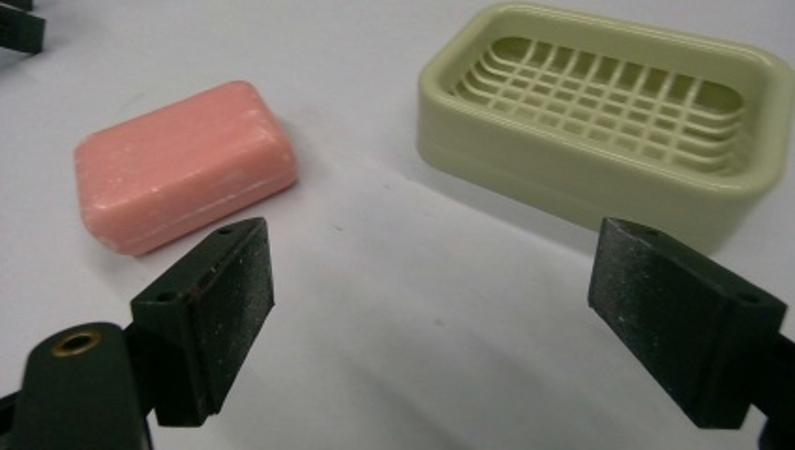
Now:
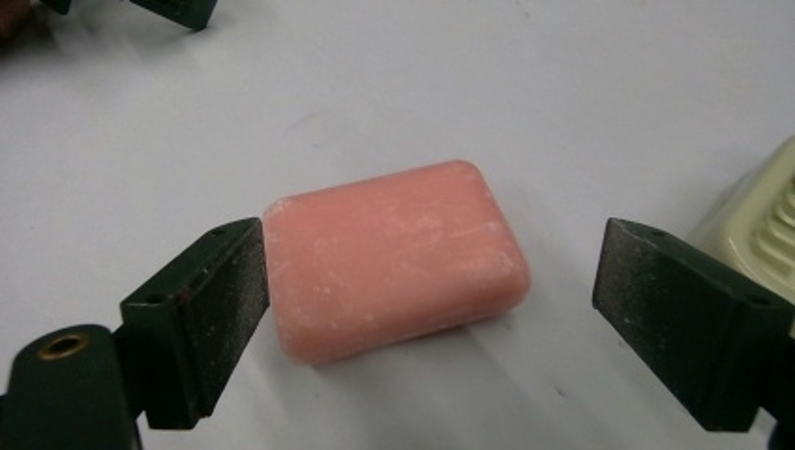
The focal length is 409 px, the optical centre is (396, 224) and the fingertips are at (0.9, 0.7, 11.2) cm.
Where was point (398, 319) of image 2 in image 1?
[179, 188]
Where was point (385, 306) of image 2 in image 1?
[166, 179]
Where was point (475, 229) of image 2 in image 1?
[239, 117]
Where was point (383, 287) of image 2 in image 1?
[165, 169]
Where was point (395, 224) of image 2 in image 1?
[176, 128]
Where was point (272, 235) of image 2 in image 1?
[77, 159]
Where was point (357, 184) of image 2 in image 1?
[150, 113]
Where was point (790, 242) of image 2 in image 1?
[488, 83]
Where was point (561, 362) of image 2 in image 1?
[338, 210]
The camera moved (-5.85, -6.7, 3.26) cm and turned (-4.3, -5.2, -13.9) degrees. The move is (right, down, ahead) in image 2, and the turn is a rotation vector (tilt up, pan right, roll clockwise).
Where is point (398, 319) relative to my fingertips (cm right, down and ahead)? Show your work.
In image 1: (179, 188)
Lens distortion: small
Corrected for the turn = (179, 188) rotated by (4.3, 5.2, 13.9) degrees = (240, 114)
Shift in y = 114 - 319 = -205 px
Pixels from centre = 114 - 224 = -110 px
Depth = (focal length * move down - pixels from centre * move ahead) / shift = (409 * (-6.7) - (-110) * 3.26) / (-205) = (-2740.3 - (-358.6)) / (-205) = -2381.7 / (-205) = 11.6 cm
Right of the camera = (x - centre x) * depth / focal length = (398 - 396) * 11.6 / 409 = 0.1 cm
Down from the camera = (y - centre y) * depth / focal length = (319 - 224) * 11.6 / 409 = 2.7 cm
From the fingertips = (right, down, depth) - fingertips = (0.1, 2.7, 11.6) - (0.9, 0.7, 11.2) = (-0.8, 2.0, 0.4) cm
Between the fingers? no
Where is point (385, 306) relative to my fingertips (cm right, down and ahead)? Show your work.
In image 1: (166, 179)
Lens distortion: small
Corrected for the turn = (166, 179) rotated by (4.3, 5.2, 13.9) degrees = (230, 102)
Shift in y = 102 - 306 = -204 px
Pixels from centre = 102 - 224 = -122 px
Depth = (focal length * move down - pixels from centre * move ahead) / shift = (409 * (-6.7) - (-122) * 3.26) / (-204) = (-2740.3 - (-397.72)) / (-204) = -2342.58 / (-204) = 11.5 cm
Right of the camera = (x - centre x) * depth / focal length = (385 - 396) * 11.5 / 409 = -0.3 cm
Down from the camera = (y - centre y) * depth / focal length = (306 - 224) * 11.5 / 409 = 2.3 cm
From the fingertips = (right, down, depth) - fingertips = (-0.3, 2.3, 11.5) - (0.9, 0.7, 11.2) = (-1.2, 1.6, 0.3) cm
Between the fingers? maybe
